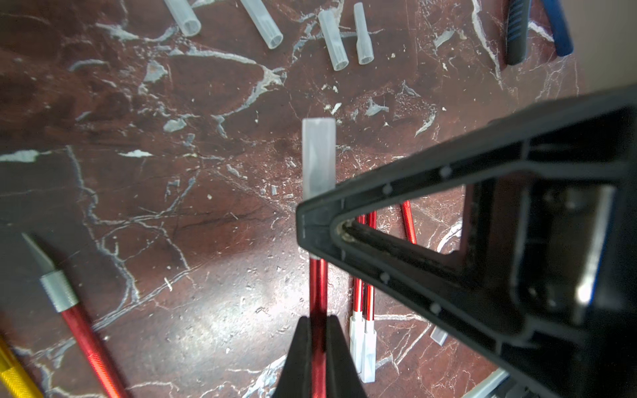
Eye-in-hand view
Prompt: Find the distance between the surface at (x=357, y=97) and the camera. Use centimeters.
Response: 19.2 cm.

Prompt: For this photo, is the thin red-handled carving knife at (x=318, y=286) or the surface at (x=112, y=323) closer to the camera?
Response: The thin red-handled carving knife at (x=318, y=286).

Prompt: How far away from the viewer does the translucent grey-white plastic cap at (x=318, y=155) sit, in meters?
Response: 0.080 m.

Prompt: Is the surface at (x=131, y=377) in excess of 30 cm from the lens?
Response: Nope.

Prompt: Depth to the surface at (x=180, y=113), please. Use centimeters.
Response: 14.5 cm.

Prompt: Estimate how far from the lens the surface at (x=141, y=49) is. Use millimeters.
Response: 136 mm.

